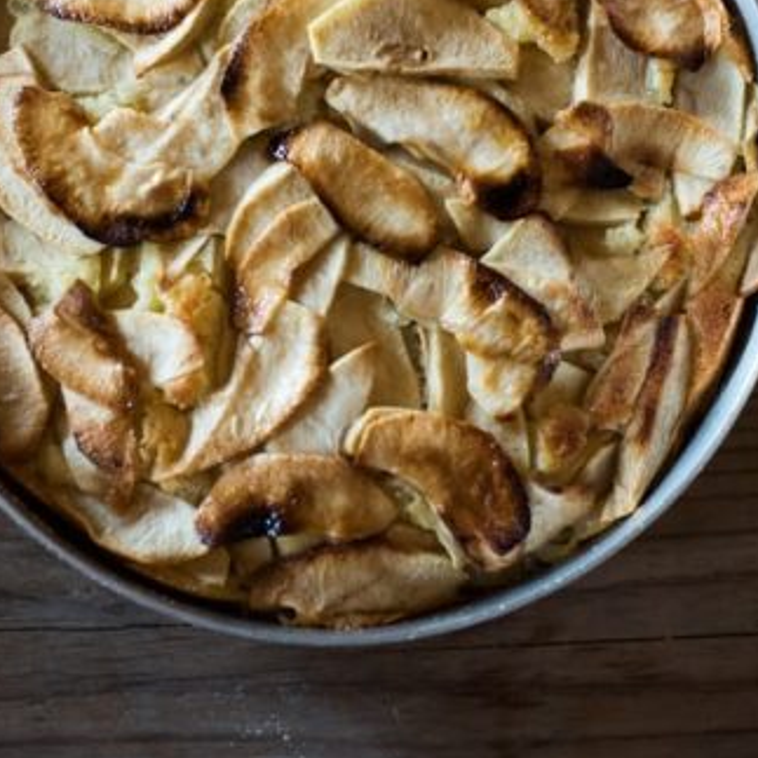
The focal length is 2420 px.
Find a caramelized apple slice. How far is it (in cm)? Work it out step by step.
Pixel: (294, 501)
Edges: (200, 505), (390, 498)
Apparent size = sqrt((390 - 200)^2 + (505 - 498)^2) = 190 px
True size ≈ 5.0 cm
Depth = focal length * true size / apparent size = 2420 * 5.0 / 190 = 63.7 cm
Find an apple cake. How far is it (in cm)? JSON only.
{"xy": [339, 200], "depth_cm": 63.3}
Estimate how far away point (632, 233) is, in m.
0.650
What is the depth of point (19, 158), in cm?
63.1
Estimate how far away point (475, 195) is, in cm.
63.5
